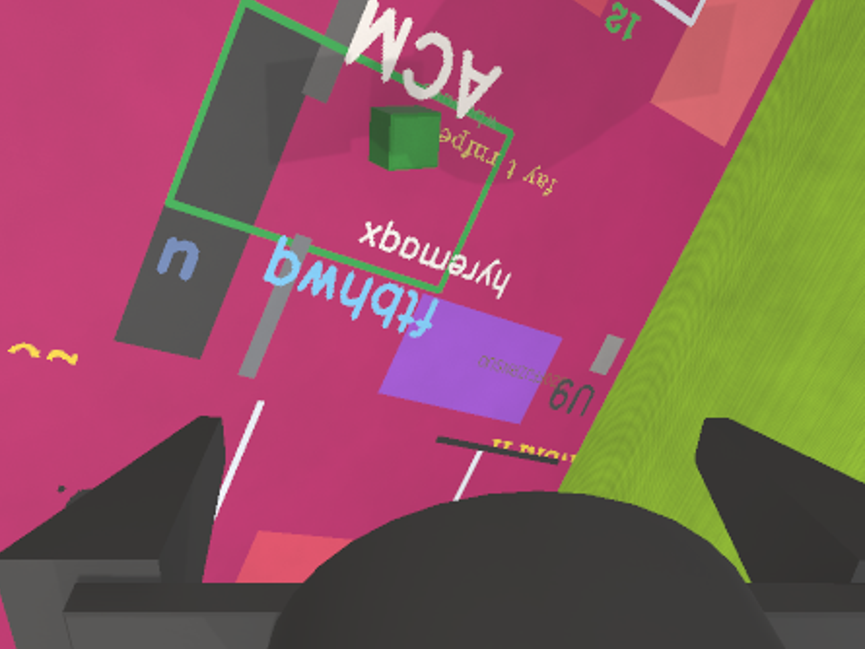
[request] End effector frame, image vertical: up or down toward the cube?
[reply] up
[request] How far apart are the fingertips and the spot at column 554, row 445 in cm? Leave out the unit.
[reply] 30.4
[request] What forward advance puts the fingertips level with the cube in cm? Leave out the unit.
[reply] 16.7
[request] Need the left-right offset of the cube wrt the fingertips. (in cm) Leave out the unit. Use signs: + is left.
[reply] 0.4
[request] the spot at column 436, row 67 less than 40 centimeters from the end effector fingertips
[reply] yes
